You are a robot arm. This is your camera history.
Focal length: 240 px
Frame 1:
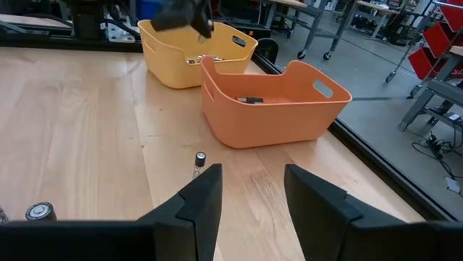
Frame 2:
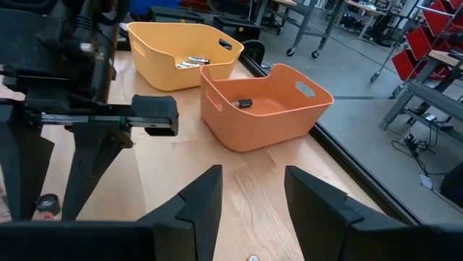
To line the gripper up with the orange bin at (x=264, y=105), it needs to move 5.1 centimeters to the right.
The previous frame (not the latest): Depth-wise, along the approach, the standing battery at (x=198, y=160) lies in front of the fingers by 11.2 centimeters.
